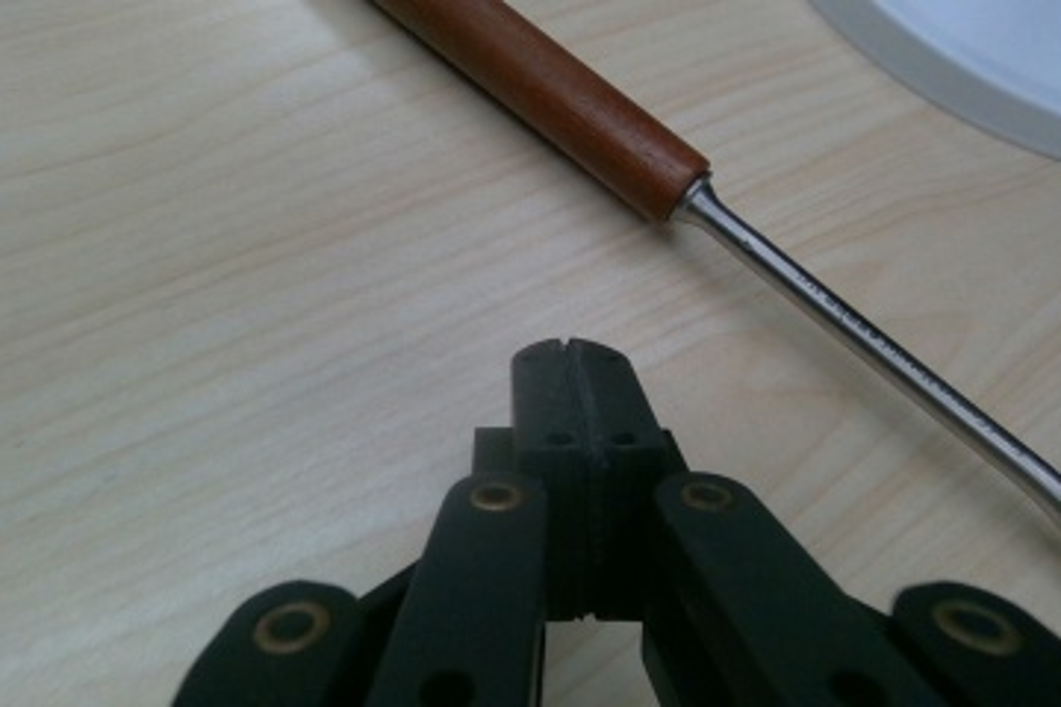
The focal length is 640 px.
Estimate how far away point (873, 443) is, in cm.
13.4
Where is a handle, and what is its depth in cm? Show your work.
Pixel: (641, 160)
Endpoints: (518, 113), (567, 51)
Size in pixels = sqrt((567 - 518)**2 + (113 - 51)**2) = 79 px
Physical size ~ 1.7 cm
Depth = focal length * physical size / size in pixels = 640 * 1.7 / 79 = 13.8 cm
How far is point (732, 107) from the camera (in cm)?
16.4
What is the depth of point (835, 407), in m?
0.136
